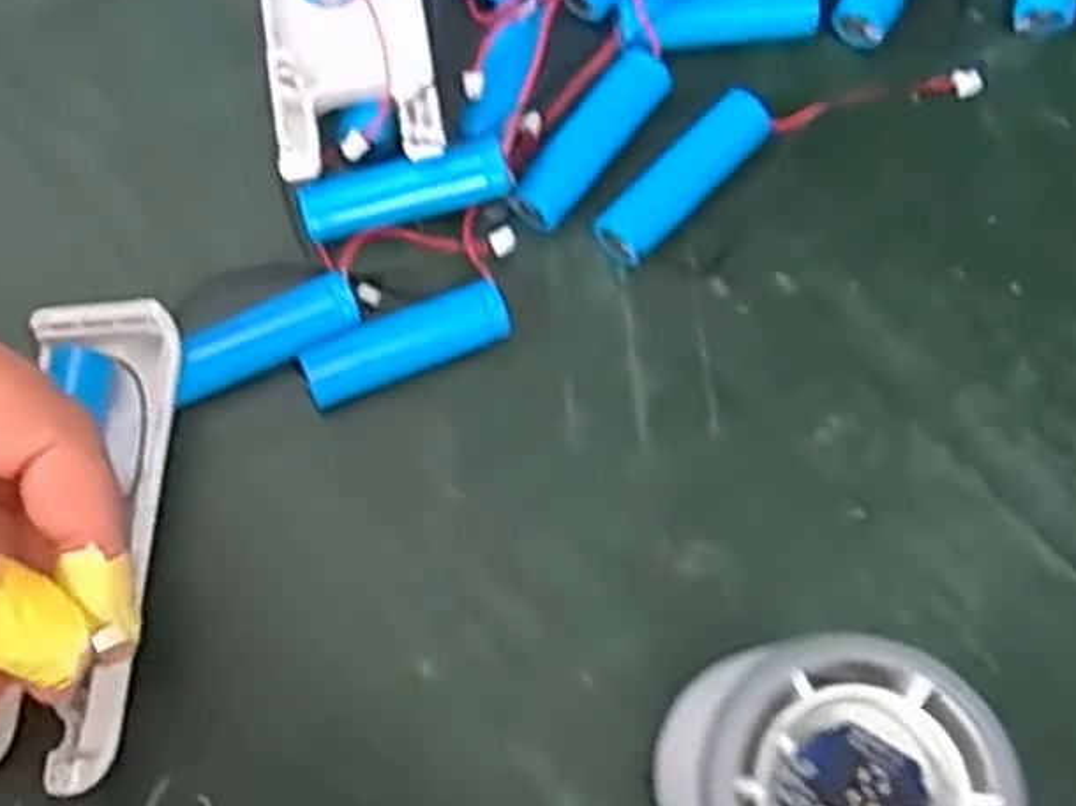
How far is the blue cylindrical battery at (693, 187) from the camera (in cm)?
31.4
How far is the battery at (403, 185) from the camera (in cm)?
30.5
